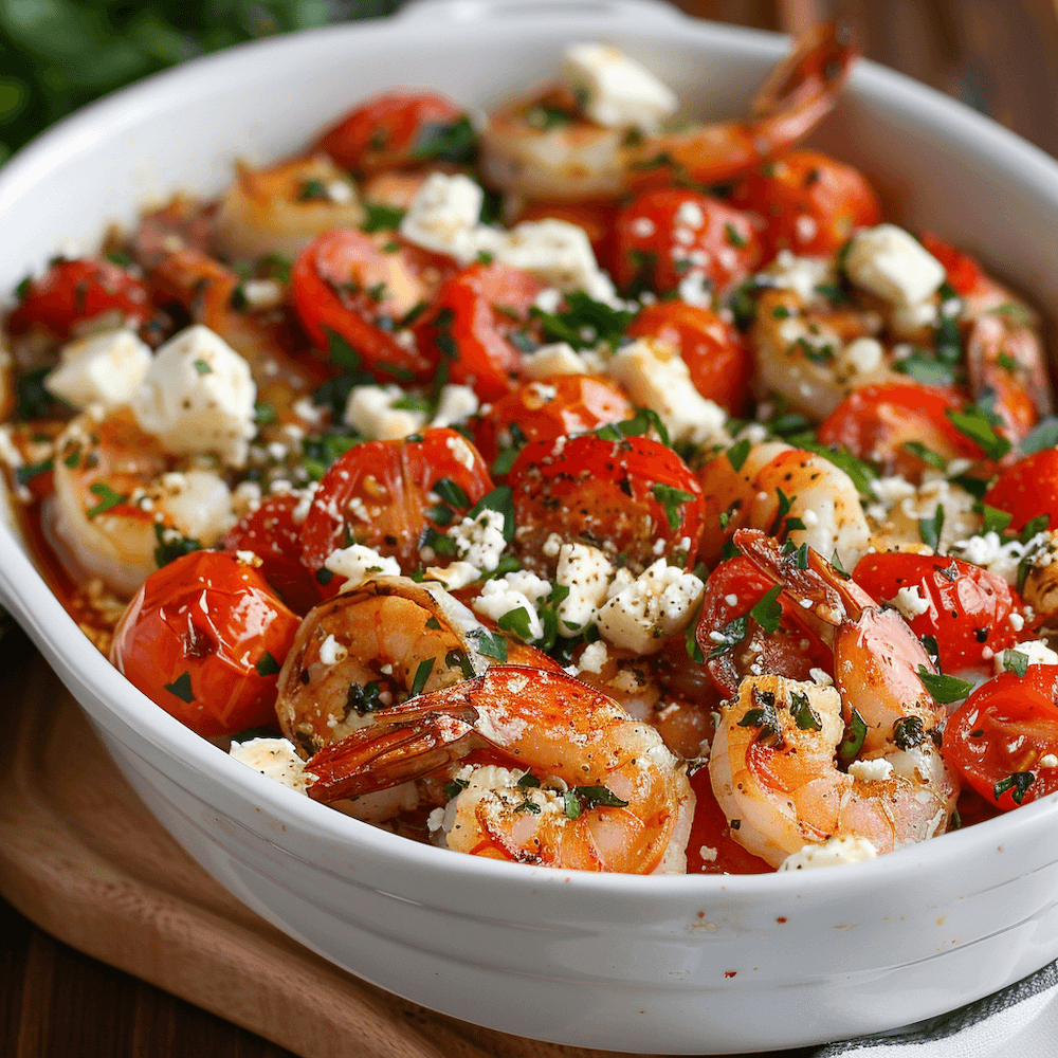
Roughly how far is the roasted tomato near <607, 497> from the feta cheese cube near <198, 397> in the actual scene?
Around 3.2 inches, point to point.
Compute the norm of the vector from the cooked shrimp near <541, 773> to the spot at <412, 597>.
About 1.4 inches, straight-line.
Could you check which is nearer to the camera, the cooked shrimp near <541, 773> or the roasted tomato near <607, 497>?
Pretty sure it's the cooked shrimp.
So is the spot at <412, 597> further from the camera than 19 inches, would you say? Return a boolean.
False
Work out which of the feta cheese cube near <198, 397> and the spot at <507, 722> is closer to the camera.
The spot at <507, 722> is nearer the lens.
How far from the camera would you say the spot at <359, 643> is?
It's 10.8 inches away.
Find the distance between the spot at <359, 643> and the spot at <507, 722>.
My estimate is 1.2 inches.
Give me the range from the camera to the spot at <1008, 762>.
I'd say 10.5 inches.
